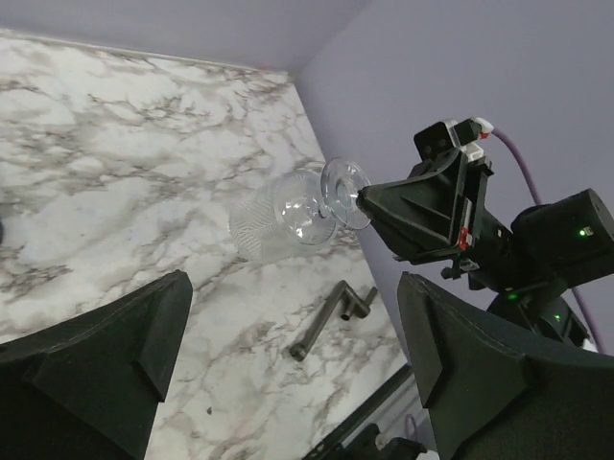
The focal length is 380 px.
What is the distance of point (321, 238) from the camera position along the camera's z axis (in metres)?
0.294

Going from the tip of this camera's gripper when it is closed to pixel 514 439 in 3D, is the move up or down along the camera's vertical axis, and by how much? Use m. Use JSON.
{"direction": "down", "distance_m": 0.019}

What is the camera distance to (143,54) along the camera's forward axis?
24.77 inches

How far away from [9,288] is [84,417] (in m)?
0.436

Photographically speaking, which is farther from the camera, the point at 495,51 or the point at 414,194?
the point at 495,51

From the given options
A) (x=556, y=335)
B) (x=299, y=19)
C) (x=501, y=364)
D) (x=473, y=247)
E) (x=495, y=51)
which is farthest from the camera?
(x=299, y=19)

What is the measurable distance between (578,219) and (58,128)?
605mm

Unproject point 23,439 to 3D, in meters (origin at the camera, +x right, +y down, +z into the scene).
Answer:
(-0.051, 0.037, 0.066)

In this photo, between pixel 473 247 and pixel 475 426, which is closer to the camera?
pixel 475 426

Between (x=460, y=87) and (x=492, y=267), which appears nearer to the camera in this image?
(x=492, y=267)

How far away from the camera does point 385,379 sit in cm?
76.5

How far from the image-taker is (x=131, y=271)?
1.653ft

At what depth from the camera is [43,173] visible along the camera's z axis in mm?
471

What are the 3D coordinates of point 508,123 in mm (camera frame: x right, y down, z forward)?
(339, -190, 636)

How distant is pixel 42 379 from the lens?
0.225 feet

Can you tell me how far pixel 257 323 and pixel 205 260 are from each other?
0.132 m

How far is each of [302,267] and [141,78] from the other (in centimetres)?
42.6

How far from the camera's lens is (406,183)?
0.304 metres

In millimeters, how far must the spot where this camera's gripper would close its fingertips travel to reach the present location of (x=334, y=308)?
569

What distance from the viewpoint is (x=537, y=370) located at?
6.0 cm

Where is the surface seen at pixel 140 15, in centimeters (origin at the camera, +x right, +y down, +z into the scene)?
(-25.8, -33.3, 56.5)

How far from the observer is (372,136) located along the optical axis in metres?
0.817

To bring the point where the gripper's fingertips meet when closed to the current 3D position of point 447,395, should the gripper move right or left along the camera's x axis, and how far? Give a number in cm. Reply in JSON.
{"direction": "right", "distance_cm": 4.4}

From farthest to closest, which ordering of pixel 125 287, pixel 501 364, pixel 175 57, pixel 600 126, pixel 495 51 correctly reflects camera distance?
pixel 175 57 → pixel 495 51 → pixel 600 126 → pixel 125 287 → pixel 501 364

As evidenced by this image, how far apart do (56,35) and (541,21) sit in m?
0.726

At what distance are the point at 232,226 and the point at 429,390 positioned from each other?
9.34 inches

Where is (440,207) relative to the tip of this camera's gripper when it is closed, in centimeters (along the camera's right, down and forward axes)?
(11.7, -4.2, 16.7)
